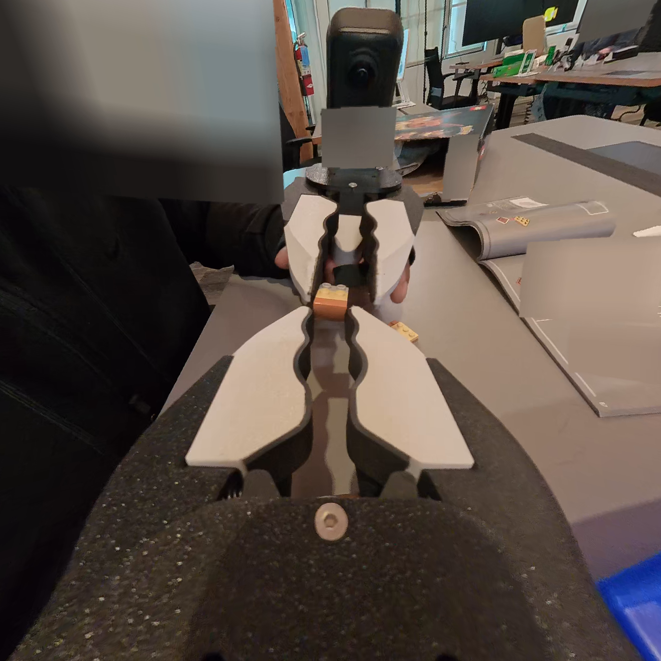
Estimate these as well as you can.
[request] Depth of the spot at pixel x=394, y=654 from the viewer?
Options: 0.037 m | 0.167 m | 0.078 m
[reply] 0.037 m
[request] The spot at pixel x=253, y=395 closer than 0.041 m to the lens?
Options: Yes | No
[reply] No
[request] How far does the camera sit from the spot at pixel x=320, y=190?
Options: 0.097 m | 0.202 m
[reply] 0.202 m
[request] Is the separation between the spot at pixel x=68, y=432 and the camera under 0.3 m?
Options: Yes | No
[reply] Yes
